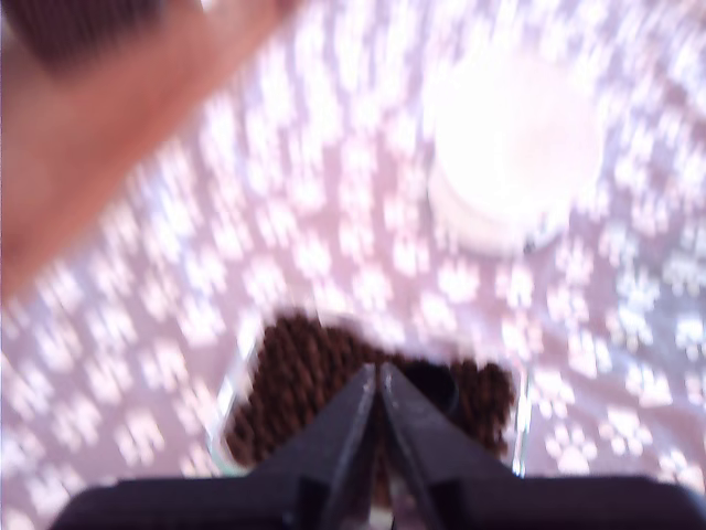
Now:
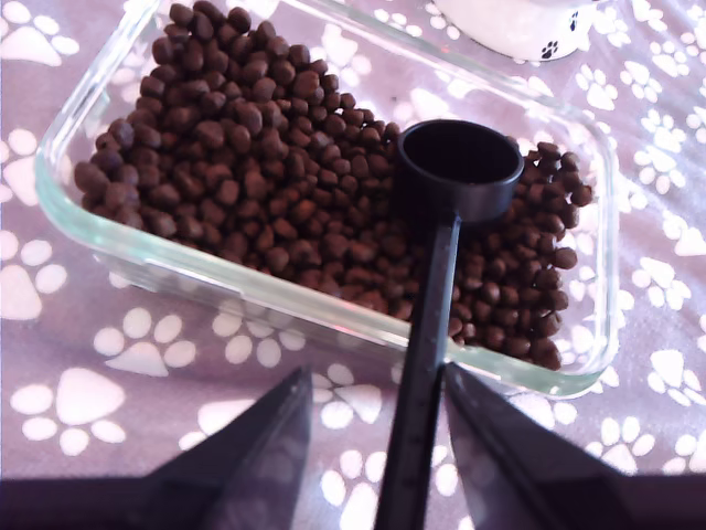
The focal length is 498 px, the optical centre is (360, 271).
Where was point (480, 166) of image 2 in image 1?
[443, 391]
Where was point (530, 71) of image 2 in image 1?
[514, 265]
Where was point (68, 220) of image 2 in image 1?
[225, 472]
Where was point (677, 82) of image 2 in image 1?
[655, 240]
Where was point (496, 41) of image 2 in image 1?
[485, 250]
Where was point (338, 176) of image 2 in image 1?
hidden
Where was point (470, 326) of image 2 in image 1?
hidden
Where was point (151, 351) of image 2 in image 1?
hidden
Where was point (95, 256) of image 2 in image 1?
hidden
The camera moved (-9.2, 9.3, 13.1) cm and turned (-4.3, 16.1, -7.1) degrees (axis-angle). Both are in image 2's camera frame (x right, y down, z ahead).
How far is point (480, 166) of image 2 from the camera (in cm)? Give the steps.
Match in image 1: (443, 391)
Lens distortion: small
Without the rotation = (443, 391) rotated by (4.3, -16.1, 7.1) degrees = (289, 352)
Parallax in x = 289 − 480 = -191 px
Pixels from centre = 289 − 360 = -71 px
Depth = (focal length × move right − pixels from centre × move ahead) / parallax = (498 × (-9.2) − (-71) × 13.1) / (-191) = (-4581.6 − (-930.1)) / (-191) = -3651.5 / (-191) = 19.1 cm
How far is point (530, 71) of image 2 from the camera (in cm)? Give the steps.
Match in image 1: (514, 265)
Lens distortion: small
Without the rotation = (514, 265) rotated by (4.3, -16.1, 7.1) degrees = (372, 238)
Parallax in y = 238 − 71 = 167 px
Pixels from centre = 238 − 271 = -33 px
Depth = (focal length × move down − pixels from centre × move ahead) / parallax = (498 × 9.3 − (-33) × 13.1) / 167 = (4631.4 − (-432.3)) / 167 = 5063.7 / 167 = 30.3 cm
